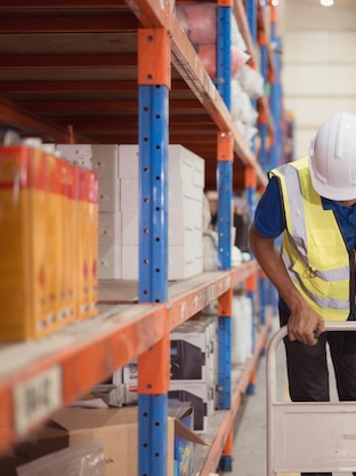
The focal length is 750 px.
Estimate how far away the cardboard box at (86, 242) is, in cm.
165.8
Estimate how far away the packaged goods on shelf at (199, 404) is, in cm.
369.7
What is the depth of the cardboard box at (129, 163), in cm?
278.3
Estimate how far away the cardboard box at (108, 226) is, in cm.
278.7
